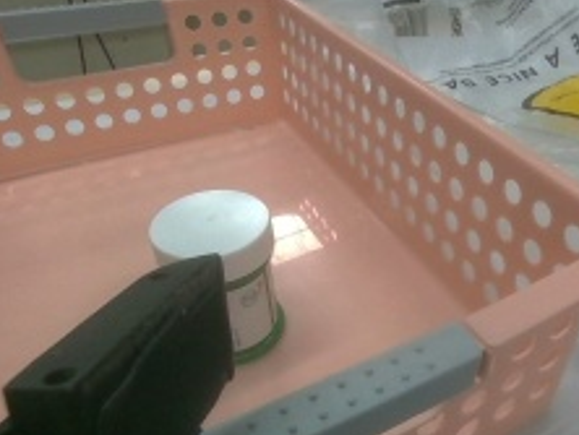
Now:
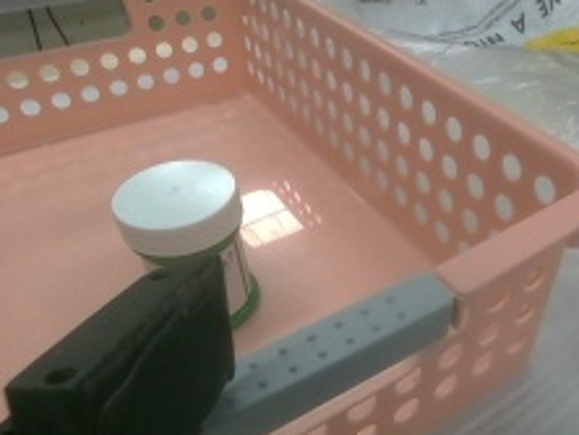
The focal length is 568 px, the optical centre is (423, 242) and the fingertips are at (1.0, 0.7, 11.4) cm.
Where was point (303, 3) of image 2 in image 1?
[342, 39]
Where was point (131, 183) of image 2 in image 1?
[170, 210]
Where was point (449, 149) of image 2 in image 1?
[480, 191]
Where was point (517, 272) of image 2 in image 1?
[546, 324]
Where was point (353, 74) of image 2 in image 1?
[387, 110]
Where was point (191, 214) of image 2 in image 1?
[225, 245]
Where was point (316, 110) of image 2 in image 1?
[349, 142]
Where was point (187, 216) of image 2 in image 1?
[221, 246]
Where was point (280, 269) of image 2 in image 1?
[305, 298]
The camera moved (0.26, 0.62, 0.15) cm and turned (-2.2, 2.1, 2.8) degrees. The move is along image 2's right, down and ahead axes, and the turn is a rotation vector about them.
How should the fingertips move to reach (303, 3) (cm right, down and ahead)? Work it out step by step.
Same point in image 1: (342, 39)
Lens distortion: small
Without the rotation = (342, 39) rotated by (2.2, -2.1, -2.8) degrees = (309, 18)
Parallax in y = 18 - 3 = 15 px
Pixels from centre = 18 - 242 = -224 px
Depth = (focal length * move down - pixels from centre * move ahead) / parallax = (568 * 0.62 - (-224) * 0.15) / 15 = (352.16 - (-33.6)) / 15 = 385.76 / 15 = 25.7 cm
Right of the camera = (x - centre x) * depth / focal length = (303 - 423) * 25.7 / 568 = -5.4 cm
Down from the camera = (y - centre y) * depth / focal length = (3 - 242) * 25.7 / 568 = -10.8 cm
From the fingertips = (right, down, depth) - fingertips = (-5.4, -10.8, 25.7) - (1.0, 0.7, 11.4) = (-6.4, -11.5, 14.3) cm
Would closing now pinch that exact spot? no
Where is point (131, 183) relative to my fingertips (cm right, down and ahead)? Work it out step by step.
Same point in image 1: (170, 210)
Lens distortion: small
Without the rotation = (170, 210) rotated by (2.2, -2.1, -2.8) degrees = (142, 201)
Parallax in y = 201 - 183 = 18 px
Pixels from centre = 201 - 242 = -41 px
Depth = (focal length * move down - pixels from centre * move ahead) / parallax = (568 * 0.62 - (-41) * 0.15) / 18 = (352.16 - (-6.15)) / 18 = 358.31 / 18 = 19.9 cm
Right of the camera = (x - centre x) * depth / focal length = (131 - 423) * 19.9 / 568 = -10.2 cm
Down from the camera = (y - centre y) * depth / focal length = (183 - 242) * 19.9 / 568 = -2.1 cm
From the fingertips = (right, down, depth) - fingertips = (-10.2, -2.1, 19.9) - (1.0, 0.7, 11.4) = (-11.2, -2.8, 8.5) cm
Would closing now pinch that exact spot? no
